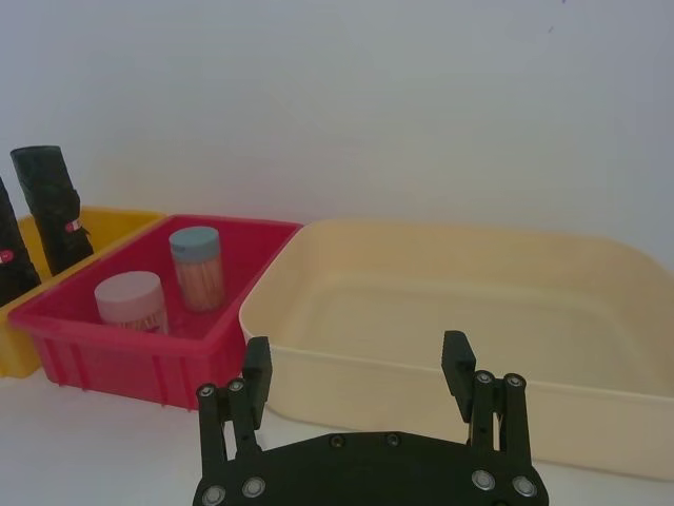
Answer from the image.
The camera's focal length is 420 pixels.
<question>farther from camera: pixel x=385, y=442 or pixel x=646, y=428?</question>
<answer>Pixel x=646, y=428.</answer>
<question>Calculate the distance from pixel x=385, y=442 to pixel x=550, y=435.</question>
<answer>About 0.200 meters.</answer>
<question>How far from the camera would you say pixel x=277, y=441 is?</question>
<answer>About 0.301 meters.</answer>
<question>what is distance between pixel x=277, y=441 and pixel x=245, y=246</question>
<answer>About 0.239 meters.</answer>
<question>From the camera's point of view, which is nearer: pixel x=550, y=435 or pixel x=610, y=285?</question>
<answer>Pixel x=550, y=435.</answer>
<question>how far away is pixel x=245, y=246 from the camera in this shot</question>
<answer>About 0.480 meters.</answer>
